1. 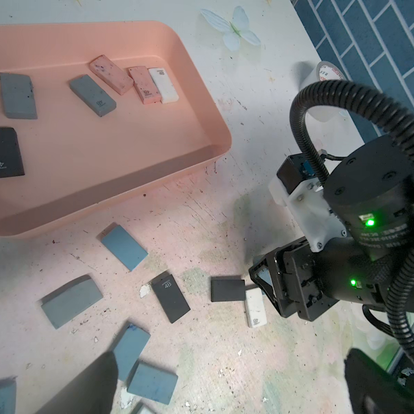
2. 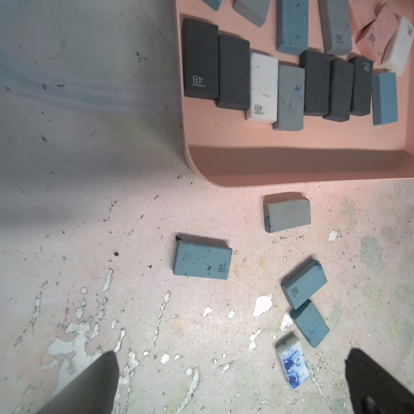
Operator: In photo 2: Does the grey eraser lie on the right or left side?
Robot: Right.
